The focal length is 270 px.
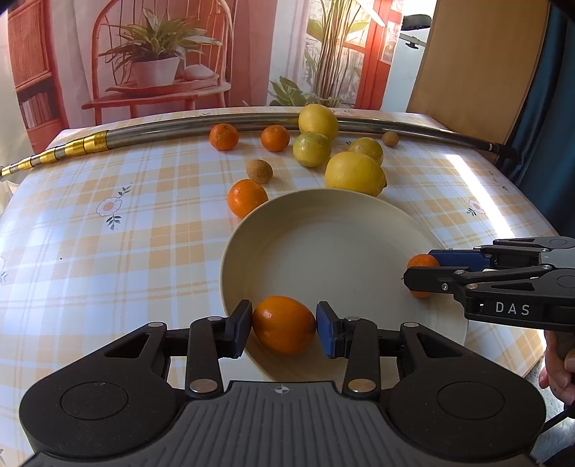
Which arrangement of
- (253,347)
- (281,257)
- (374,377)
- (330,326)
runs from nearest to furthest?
(374,377)
(330,326)
(253,347)
(281,257)

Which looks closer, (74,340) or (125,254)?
(74,340)

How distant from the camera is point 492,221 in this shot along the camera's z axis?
302mm

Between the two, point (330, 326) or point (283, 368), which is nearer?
point (330, 326)

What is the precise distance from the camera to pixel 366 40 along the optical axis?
602 mm

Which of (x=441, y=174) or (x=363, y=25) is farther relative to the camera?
(x=363, y=25)

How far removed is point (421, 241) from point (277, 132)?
0.215 m

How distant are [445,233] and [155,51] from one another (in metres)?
0.773

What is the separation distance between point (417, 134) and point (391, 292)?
37.1cm

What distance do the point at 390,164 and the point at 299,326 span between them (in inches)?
12.20

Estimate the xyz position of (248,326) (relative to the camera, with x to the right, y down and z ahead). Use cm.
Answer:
(-1.6, 4.1, 12.4)

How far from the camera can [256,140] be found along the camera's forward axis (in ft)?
1.166

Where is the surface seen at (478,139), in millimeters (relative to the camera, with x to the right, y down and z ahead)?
(467, -244, 475)

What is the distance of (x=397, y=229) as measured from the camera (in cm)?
24.1

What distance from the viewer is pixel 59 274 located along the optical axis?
181 millimetres

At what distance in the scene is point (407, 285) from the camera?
0.185 meters

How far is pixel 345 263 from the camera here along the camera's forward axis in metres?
0.220

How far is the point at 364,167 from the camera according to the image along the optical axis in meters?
0.250

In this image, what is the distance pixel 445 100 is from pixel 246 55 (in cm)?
56.4

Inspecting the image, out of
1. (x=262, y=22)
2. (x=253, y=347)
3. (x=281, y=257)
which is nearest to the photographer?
(x=253, y=347)

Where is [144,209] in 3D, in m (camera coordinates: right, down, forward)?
(-0.139, -0.033, 0.246)

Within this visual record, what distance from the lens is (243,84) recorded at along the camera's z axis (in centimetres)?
67.8

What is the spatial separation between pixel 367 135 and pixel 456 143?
0.798 ft
